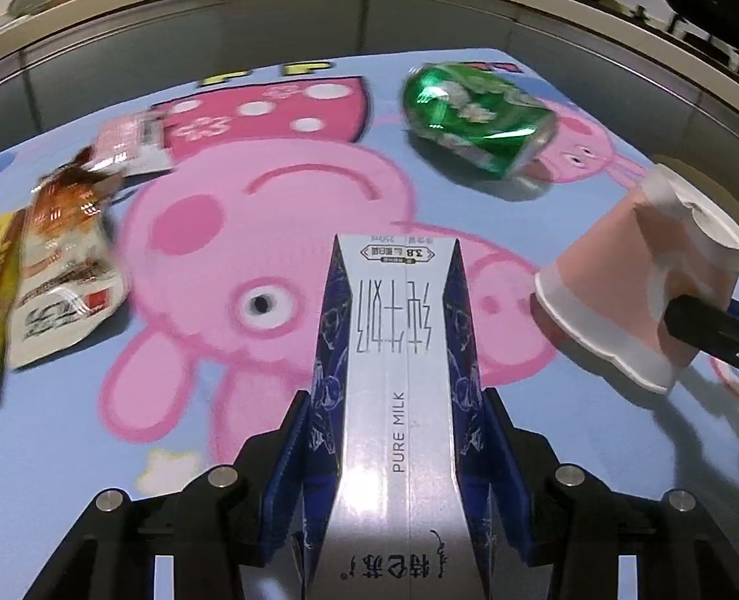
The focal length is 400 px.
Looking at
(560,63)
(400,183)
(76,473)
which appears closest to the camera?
(76,473)

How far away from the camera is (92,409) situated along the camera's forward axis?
0.446 feet

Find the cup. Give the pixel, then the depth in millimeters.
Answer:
(635, 280), 138 millimeters

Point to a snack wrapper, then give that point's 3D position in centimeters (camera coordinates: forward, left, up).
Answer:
[65, 267], at (16.5, 16.1, 1.7)

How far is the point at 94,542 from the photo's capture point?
0.054 metres

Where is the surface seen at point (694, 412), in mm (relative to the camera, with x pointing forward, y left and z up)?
(157, -175, -62)

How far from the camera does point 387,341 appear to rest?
11.3cm

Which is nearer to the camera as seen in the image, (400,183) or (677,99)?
(400,183)

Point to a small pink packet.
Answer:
(130,146)

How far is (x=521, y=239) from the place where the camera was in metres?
0.220

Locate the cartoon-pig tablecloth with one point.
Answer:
(42, 436)

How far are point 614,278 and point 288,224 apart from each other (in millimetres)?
164

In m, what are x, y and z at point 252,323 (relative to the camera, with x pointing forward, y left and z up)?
(0.170, 0.052, -0.010)

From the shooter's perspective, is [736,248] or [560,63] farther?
[560,63]

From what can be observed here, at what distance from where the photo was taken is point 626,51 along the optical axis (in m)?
0.475

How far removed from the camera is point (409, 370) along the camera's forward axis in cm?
10.7

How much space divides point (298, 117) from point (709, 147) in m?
0.657

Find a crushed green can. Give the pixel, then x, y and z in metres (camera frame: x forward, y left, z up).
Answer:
[478, 123], at (0.225, -0.067, 0.110)

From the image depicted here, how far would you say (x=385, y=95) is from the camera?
1.073 feet

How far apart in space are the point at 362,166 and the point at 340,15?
0.766m

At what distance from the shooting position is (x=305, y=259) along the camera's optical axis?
195 millimetres

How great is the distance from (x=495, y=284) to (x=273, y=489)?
6.11 inches
